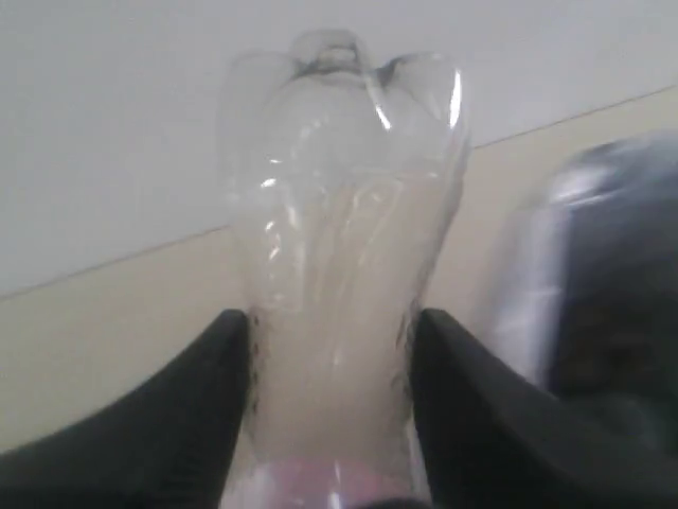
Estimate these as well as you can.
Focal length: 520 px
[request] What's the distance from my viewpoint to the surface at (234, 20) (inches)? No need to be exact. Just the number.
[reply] 14
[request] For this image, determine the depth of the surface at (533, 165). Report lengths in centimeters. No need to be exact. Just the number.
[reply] 62
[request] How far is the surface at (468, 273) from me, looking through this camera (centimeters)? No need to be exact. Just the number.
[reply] 54
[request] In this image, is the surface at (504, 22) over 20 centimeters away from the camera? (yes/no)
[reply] yes
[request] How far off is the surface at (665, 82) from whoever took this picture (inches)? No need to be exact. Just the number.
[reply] 27
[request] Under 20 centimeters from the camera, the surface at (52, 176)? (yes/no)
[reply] no
